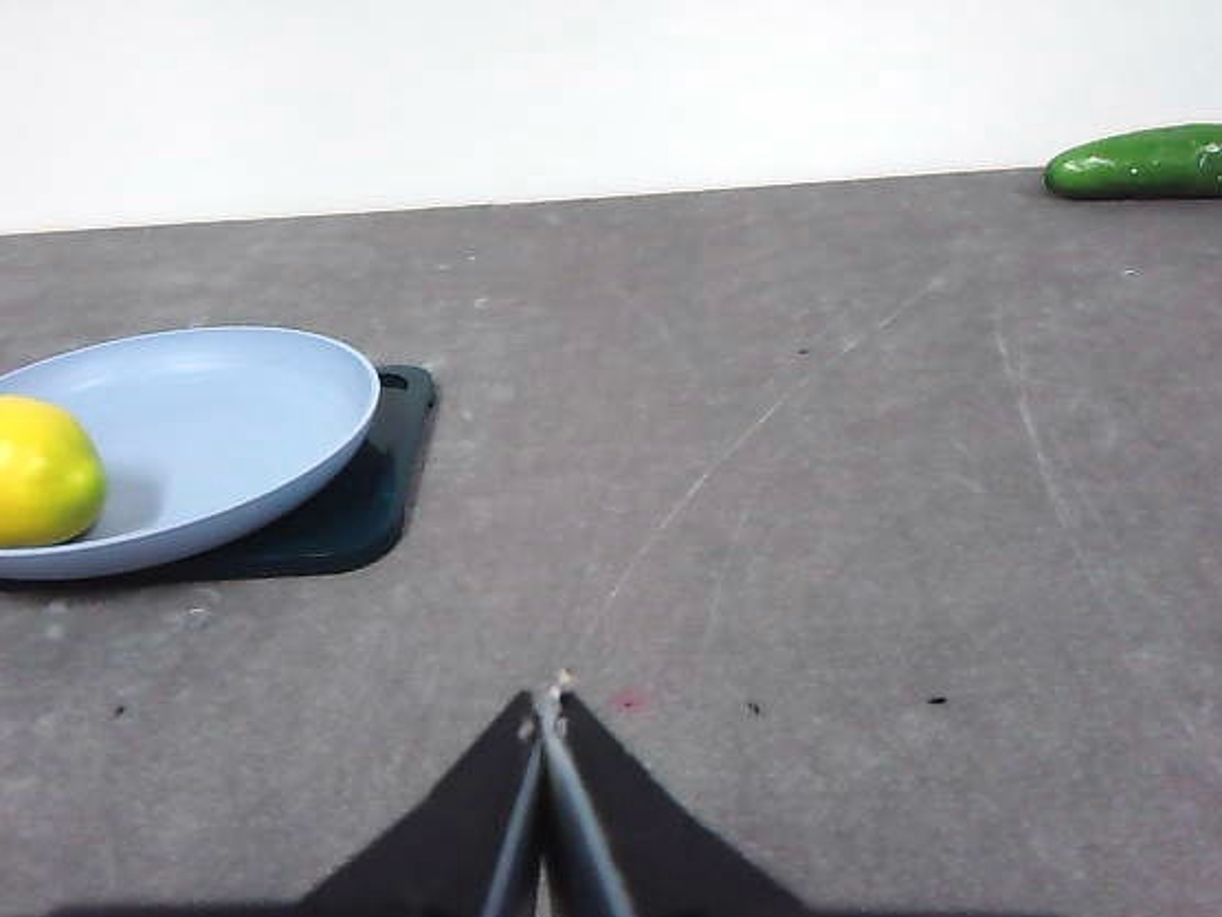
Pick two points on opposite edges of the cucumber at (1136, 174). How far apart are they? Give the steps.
Physical size ≈ 4.1 cm
Edge pixels: (1136, 133), (1136, 199)
Size in pixels = 199 - 133 = 66 px
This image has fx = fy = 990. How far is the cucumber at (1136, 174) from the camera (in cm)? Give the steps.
Distance = focal length * physical size / size in pixels = 990 * 4.1 / 66 = 61.5 cm
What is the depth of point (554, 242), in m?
0.65
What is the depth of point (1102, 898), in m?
0.23
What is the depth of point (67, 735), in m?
0.31
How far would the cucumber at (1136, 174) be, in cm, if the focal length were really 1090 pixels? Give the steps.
Distance = focal length * physical size / size in pixels = 1090 * 4.1 / 66 = 67.7 cm
